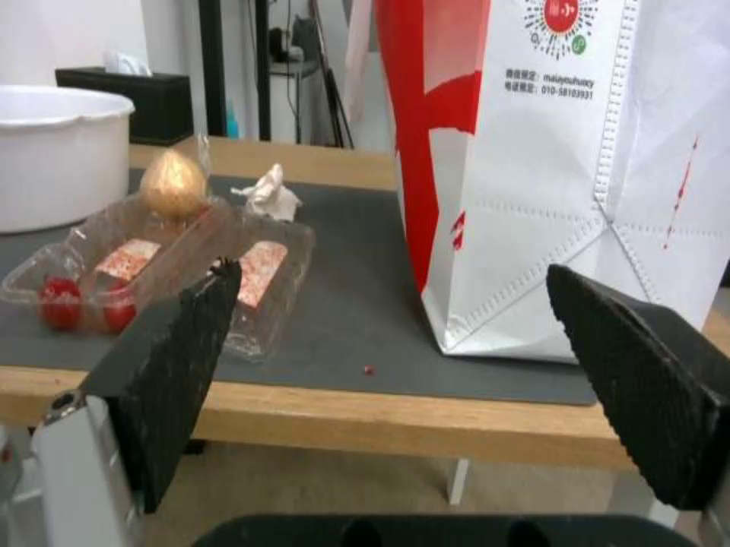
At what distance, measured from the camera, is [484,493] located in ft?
3.74

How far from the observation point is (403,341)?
0.32 meters

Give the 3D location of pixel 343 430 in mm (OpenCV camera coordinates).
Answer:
(-17, 86, 264)

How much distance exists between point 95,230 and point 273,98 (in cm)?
158.3

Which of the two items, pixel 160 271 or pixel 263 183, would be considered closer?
pixel 160 271

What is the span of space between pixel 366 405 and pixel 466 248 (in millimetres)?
119

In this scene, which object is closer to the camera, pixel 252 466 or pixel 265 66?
pixel 252 466

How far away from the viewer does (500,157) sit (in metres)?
0.27

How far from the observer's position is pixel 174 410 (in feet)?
0.28

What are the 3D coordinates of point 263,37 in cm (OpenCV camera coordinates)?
(-39.0, -65.5, 139.3)

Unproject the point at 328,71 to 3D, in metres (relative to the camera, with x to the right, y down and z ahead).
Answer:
(-0.276, -1.073, 2.681)

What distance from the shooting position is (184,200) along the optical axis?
0.46 metres

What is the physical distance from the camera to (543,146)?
26.6 cm

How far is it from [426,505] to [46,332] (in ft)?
3.42

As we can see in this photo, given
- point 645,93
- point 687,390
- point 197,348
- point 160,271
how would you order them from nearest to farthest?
point 687,390 < point 197,348 < point 645,93 < point 160,271

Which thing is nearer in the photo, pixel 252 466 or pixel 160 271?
pixel 160 271

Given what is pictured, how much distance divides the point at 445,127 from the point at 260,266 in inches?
8.01

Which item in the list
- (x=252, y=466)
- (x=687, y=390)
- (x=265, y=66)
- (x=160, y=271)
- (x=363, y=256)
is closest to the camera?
(x=687, y=390)

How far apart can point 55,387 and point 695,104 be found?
46.2 centimetres

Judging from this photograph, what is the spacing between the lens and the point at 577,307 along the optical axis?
10.8cm

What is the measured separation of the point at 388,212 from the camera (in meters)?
0.55

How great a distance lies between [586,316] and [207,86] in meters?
1.04

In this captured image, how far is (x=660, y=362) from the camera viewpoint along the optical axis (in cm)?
7.8
